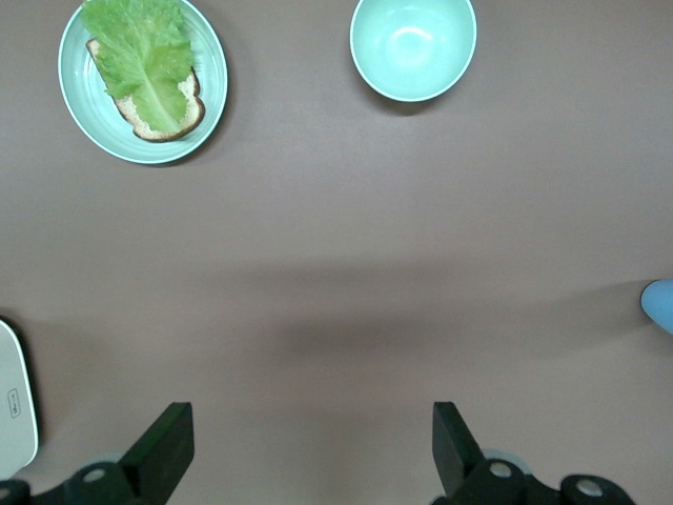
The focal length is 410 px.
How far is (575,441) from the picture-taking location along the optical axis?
0.575 m

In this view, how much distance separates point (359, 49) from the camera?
454 mm

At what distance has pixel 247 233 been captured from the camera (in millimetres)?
530

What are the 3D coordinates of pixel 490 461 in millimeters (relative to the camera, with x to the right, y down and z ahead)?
(41, 55, 109)

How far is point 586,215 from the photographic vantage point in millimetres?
515

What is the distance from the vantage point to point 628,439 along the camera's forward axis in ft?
1.879

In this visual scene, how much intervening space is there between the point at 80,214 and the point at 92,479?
524 mm

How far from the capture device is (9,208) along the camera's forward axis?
1.744 ft

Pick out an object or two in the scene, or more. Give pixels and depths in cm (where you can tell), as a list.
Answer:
- sky blue cup (660,305)
- green plate (209,95): 49.1 cm
- pale green bowl (411,47): 47.5 cm

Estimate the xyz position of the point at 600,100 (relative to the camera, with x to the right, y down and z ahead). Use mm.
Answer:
(316, -190, 489)

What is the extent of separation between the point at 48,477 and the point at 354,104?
698 millimetres

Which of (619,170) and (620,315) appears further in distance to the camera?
(620,315)

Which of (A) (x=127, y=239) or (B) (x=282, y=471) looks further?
(B) (x=282, y=471)

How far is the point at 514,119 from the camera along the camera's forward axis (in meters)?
0.496

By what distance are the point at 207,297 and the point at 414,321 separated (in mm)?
280

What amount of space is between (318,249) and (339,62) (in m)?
0.231

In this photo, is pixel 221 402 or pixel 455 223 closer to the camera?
pixel 455 223

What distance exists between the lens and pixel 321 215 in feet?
1.718
